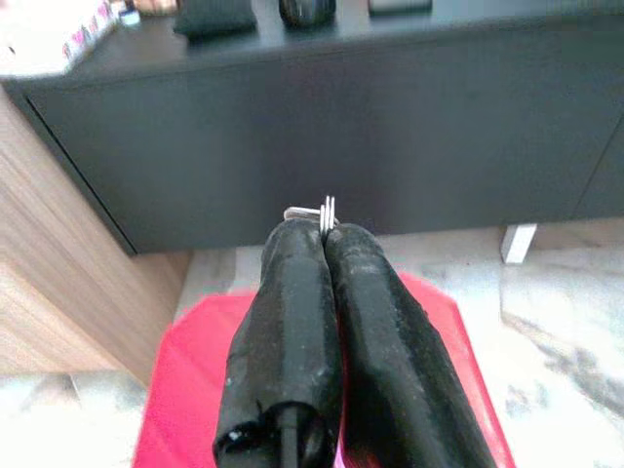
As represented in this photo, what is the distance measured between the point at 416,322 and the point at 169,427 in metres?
0.291

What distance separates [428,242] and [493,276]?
0.158 metres

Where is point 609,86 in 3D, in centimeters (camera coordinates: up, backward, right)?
(17.6, -47.4, 36.2)

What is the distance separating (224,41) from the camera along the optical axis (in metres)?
0.481

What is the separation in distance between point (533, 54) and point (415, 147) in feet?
0.560

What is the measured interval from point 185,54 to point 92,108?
0.149 metres

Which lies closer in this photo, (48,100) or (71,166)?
(48,100)

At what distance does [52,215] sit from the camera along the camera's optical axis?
57.2 cm

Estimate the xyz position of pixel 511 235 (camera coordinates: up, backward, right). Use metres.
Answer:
(-0.009, -0.816, 0.418)

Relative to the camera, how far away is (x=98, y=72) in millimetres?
477

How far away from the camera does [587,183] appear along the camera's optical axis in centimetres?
58.6

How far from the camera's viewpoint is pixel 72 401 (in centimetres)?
77.5

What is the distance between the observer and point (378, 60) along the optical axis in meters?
0.459

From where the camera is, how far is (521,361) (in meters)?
0.719

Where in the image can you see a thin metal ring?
(328, 210)

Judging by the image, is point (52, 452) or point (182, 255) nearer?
point (52, 452)

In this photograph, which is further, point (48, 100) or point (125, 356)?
point (125, 356)

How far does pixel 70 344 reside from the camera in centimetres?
63.1
